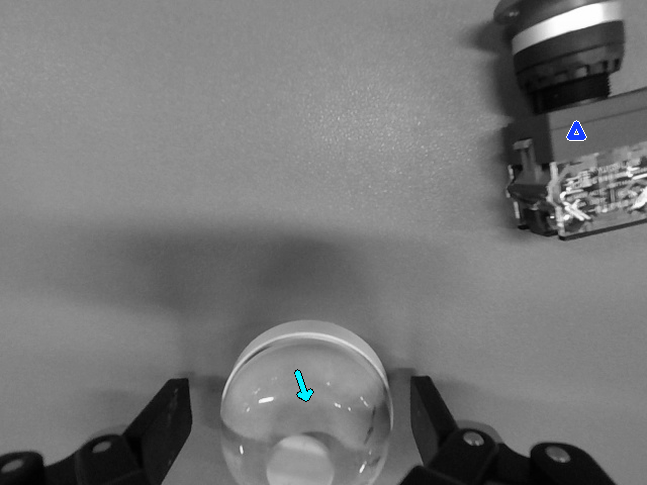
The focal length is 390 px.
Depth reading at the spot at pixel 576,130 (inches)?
The camera is 4.4 in from the spot at pixel 576,130.
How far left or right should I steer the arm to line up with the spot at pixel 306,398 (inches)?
Maybe 0.2 in to the right.
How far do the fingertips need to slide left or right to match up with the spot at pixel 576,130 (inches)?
I'd say 3.3 in to the right.
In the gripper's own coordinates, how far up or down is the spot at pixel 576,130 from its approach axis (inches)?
I'd say 3.9 in up.
